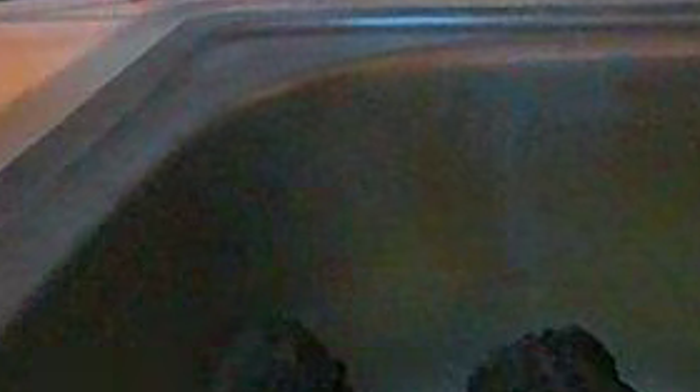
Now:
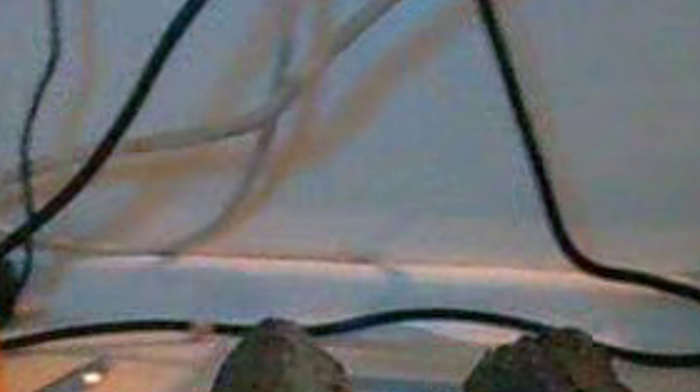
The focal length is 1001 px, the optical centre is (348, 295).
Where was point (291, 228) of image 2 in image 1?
out of view
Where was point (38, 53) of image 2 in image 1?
out of view
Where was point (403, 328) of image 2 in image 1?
out of view
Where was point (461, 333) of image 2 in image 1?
out of view
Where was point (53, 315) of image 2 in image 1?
out of view
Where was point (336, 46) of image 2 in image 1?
out of view
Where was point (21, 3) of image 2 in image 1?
out of view
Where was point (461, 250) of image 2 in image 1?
out of view
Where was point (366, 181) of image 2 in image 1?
out of view
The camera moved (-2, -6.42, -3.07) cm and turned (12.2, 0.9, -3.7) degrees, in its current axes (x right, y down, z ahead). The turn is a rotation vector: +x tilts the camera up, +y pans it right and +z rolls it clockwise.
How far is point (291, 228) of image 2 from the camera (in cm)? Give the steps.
Same point in image 1: out of view, so can't triangulate
Depth ~ 49.7 cm
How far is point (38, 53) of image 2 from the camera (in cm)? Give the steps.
Same point in image 1: out of view, so can't triangulate
Depth ~ 48.5 cm
